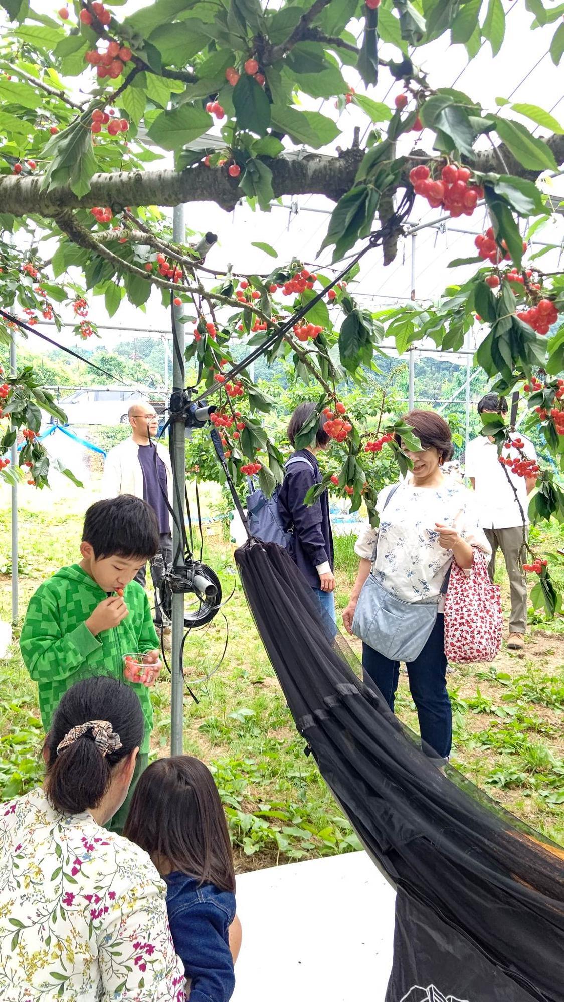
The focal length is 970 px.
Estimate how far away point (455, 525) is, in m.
4.32
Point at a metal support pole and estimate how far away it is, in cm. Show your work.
Location: (179, 518)
Edge pixels: (175, 750), (179, 205)
Size in the image = √((179 - 175)² + (750 - 205)²) = 545 px
Actual size ≈ 215.2 cm
Distance = focal length · actual size / size in the image = 970 · 215.2 / 545 = 383.0 cm
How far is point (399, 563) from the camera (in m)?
4.39
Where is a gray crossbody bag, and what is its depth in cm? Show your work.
Location: (394, 616)
Edge pixels: (390, 490), (402, 660)
Size in the image = √((402 - 390)² + (660 - 490)²) = 170 px
Actual size ≈ 77.1 cm
Distance = focal length · actual size / size in the image = 970 · 77.1 / 170 = 439.9 cm
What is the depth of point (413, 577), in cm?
436.1
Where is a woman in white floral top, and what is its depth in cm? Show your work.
Location: (418, 567)
Edge pixels: (421, 738), (424, 411)
Size in the image = √((424 - 421)² + (738 - 411)²) = 327 px
Actual size ≈ 149.3 cm
Distance = focal length · actual size / size in the image = 970 · 149.3 / 327 = 442.9 cm
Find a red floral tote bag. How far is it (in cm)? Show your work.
Location: (472, 614)
Edge pixels: (471, 662), (474, 547)
Size in the image = √((474 - 471)² + (662 - 547)²) = 115 px
Actual size ≈ 50.7 cm
Distance = focal length · actual size / size in the image = 970 · 50.7 / 115 = 427.6 cm
